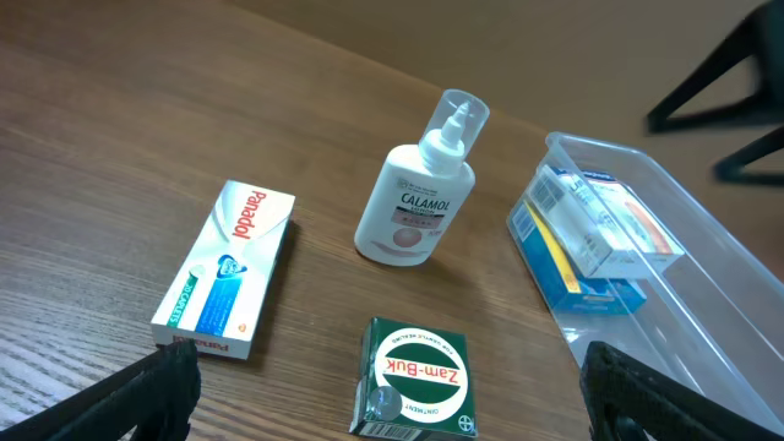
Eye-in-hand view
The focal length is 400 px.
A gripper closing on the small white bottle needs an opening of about 0.060 meters.
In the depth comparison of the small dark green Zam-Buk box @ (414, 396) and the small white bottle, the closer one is the small dark green Zam-Buk box.
